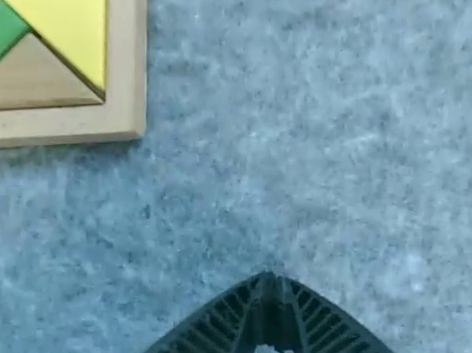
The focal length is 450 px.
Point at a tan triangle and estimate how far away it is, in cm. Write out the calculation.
Pixel: (30, 79)
Opposite edges: (34, 35), (38, 106)
Apparent size = sqrt((38 - 34)**2 + (106 - 35)**2) = 71 px
Physical size ~ 2.3 cm
Depth = focal length * physical size / apparent size = 450 * 2.3 / 71 = 14.6 cm
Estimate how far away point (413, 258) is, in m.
0.135
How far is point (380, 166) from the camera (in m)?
0.140
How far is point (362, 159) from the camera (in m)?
0.140
